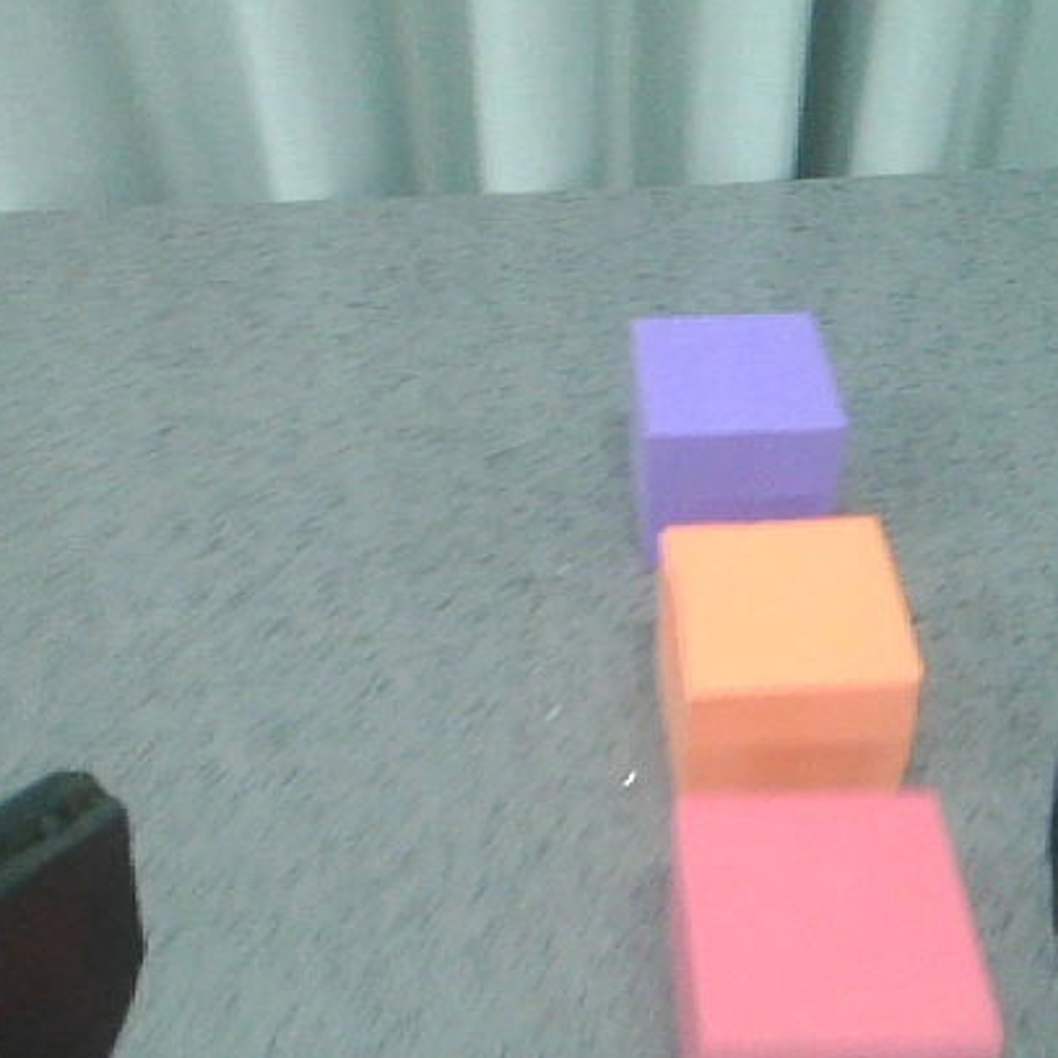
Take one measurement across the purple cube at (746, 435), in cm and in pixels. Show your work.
True size ≈ 6.4 cm
Endpoints: (634, 441), (847, 431)
Apparent size = √((847 - 634)² + (441 - 431)²) = 213 px
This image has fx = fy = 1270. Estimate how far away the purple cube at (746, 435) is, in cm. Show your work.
Distance = focal length · true size / apparent size = 1270 · 6.4 / 213 = 38.2 cm
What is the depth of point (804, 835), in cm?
28.4
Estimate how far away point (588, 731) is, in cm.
37.9
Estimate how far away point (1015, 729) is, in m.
0.379
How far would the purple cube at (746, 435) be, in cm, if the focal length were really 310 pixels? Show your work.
Distance = focal length · true size / apparent size = 310 · 6.4 / 213 = 9.3 cm
